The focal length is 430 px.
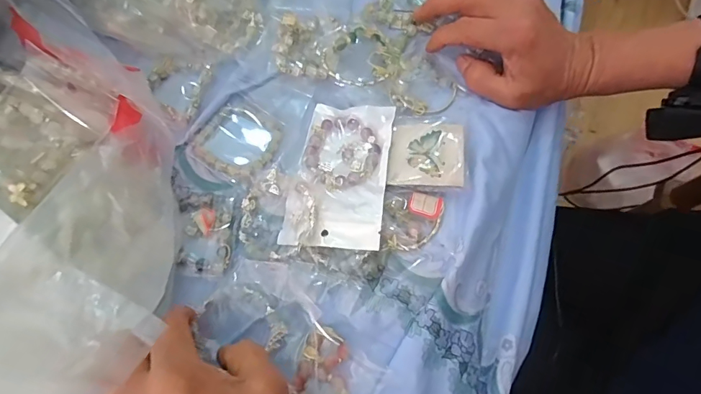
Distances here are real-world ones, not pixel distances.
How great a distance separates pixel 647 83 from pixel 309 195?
0.936 ft

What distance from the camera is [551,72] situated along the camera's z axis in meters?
0.347

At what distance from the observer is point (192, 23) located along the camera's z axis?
1.214 ft

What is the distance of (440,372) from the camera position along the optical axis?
0.964ft

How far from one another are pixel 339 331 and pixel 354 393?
0.041 meters

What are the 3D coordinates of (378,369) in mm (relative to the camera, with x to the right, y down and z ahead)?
(19, 116, 290)

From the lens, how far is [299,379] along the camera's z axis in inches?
11.30

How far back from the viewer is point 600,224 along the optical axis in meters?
0.463

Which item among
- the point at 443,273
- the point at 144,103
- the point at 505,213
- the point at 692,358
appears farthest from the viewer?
the point at 692,358

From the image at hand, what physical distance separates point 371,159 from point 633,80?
0.222 meters

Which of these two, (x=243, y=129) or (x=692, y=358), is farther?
(x=692, y=358)

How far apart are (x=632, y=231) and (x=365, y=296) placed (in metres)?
0.317

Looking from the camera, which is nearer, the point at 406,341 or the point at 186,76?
the point at 406,341

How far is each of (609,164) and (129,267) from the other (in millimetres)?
1065

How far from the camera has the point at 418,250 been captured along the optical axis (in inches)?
12.80

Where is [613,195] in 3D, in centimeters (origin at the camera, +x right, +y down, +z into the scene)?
(66.1, -0.3, 108.5)

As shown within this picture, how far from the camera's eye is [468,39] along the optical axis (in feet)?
1.140

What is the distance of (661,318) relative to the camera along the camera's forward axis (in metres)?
0.415

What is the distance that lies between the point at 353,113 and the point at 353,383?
0.207m

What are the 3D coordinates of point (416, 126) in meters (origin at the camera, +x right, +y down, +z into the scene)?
(0.053, -0.057, 0.350)

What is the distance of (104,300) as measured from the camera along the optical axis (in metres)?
0.186

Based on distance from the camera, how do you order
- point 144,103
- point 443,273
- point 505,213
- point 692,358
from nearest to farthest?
point 144,103 → point 443,273 → point 505,213 → point 692,358
